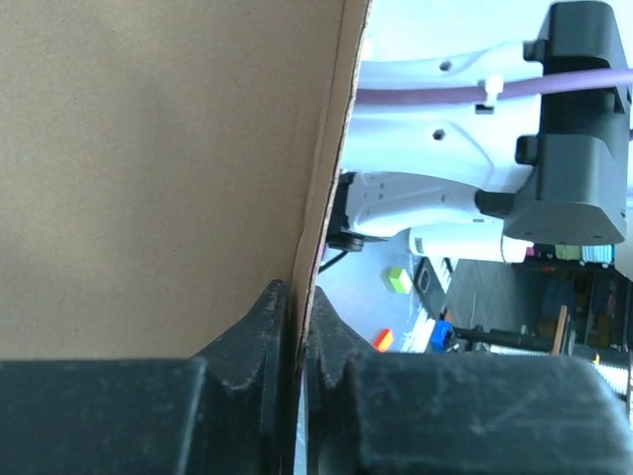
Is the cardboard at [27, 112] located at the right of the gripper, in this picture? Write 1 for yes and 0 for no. 0
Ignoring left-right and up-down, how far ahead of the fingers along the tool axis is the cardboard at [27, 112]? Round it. 2 in
